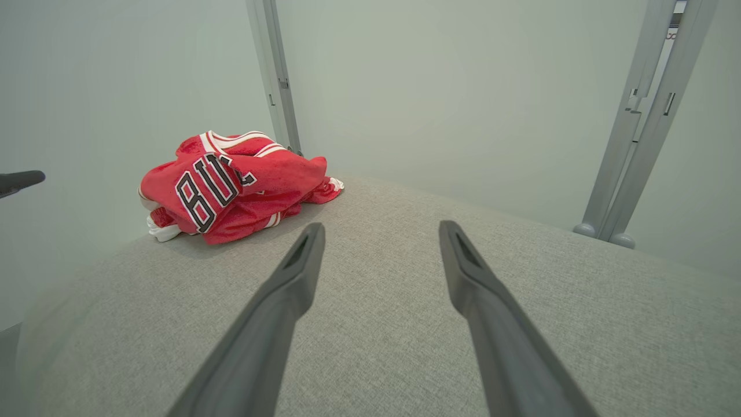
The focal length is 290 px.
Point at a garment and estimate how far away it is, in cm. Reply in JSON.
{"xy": [238, 183], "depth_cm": 32.7}
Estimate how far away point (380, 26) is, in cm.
71.0
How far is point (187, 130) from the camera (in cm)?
78.2
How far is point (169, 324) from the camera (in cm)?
25.4
